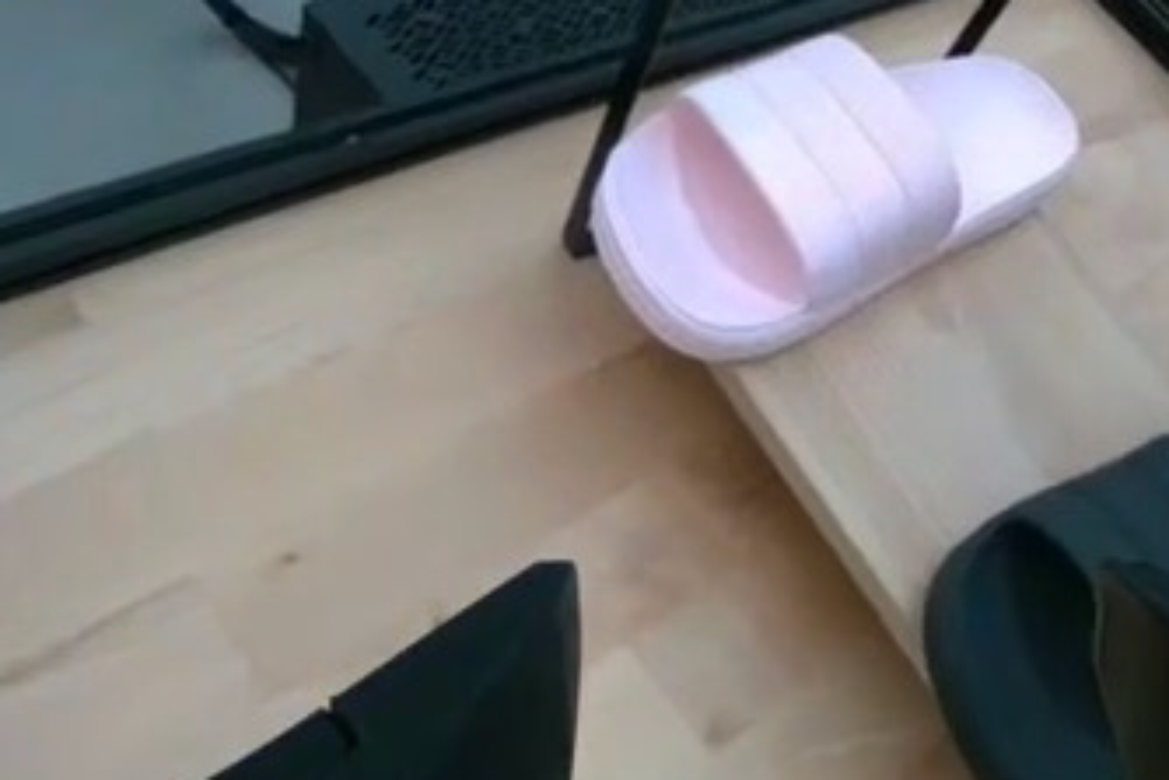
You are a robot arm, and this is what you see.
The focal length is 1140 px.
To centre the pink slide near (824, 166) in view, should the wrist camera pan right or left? right
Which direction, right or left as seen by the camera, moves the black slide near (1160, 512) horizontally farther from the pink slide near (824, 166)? right
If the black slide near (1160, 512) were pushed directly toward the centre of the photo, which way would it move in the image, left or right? left
